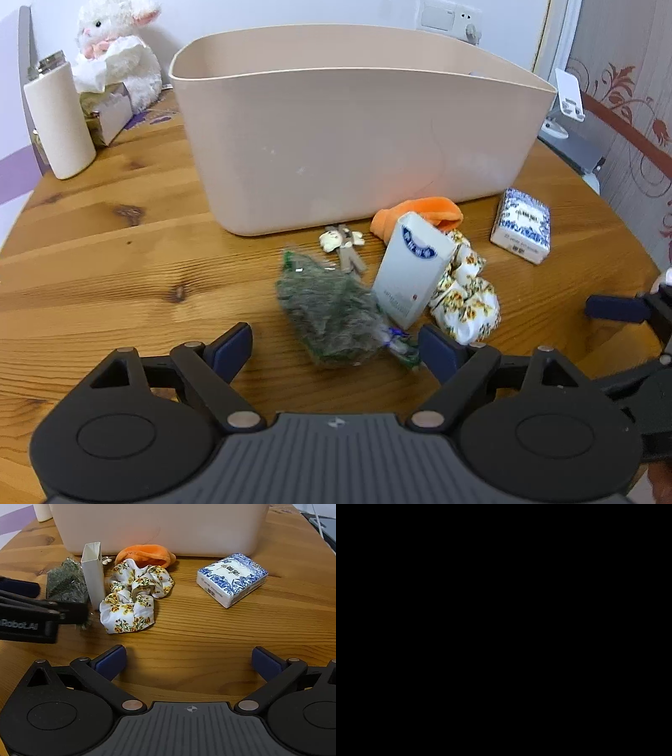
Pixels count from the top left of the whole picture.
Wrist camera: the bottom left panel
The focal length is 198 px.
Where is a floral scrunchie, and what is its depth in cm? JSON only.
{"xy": [135, 593], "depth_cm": 17.3}
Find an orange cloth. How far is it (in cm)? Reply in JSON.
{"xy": [145, 554], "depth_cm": 19.7}
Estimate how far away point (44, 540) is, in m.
0.29
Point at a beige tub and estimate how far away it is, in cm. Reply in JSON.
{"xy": [161, 506], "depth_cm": 18.2}
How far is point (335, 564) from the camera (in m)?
0.27
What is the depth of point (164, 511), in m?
0.19
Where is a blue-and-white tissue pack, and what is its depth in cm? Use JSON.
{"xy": [231, 578], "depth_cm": 18.7}
